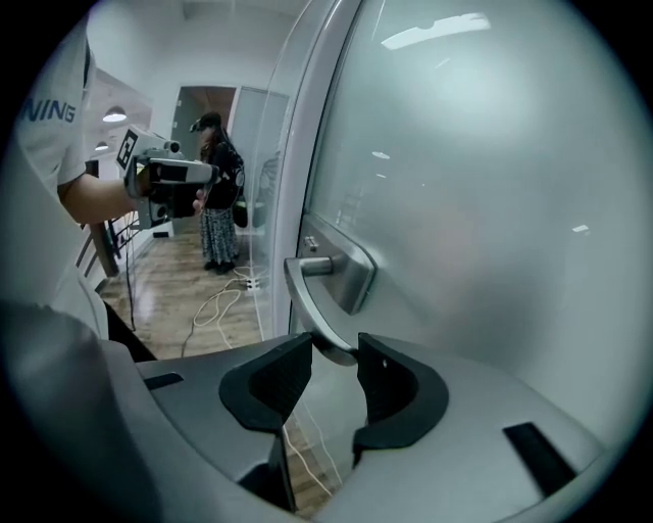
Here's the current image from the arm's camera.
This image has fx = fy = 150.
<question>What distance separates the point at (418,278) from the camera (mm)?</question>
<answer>103 mm</answer>
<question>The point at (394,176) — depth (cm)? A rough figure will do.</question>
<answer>12 cm</answer>
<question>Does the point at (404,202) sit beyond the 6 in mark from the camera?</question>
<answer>no</answer>
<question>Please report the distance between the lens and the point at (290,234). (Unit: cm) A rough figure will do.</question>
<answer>24 cm</answer>
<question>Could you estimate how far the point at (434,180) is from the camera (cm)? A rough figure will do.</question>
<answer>9 cm</answer>
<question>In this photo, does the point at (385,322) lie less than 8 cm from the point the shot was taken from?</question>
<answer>no</answer>
